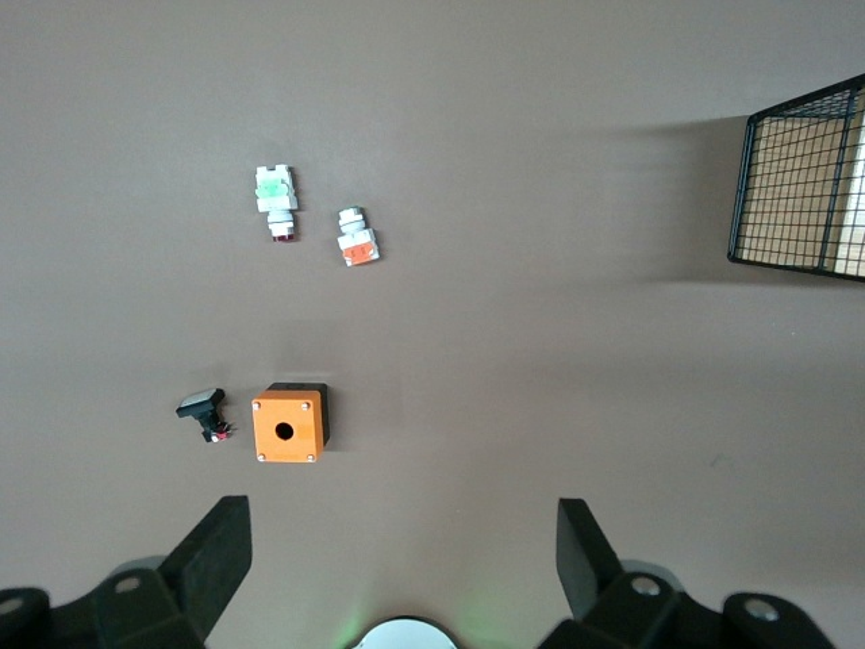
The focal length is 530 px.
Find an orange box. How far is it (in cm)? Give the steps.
Location: (289, 413)
Edges: (290, 383), (290, 461)
Span in pixels = 461 − 383 = 78 px
Actual span ≈ 9.4 cm
Distance = focal length × actual span ÷ span in pixels = 530 × 9.4 ÷ 78 = 63.9 cm
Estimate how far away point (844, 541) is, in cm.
65.8
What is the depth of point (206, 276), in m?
0.633
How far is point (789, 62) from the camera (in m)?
0.546
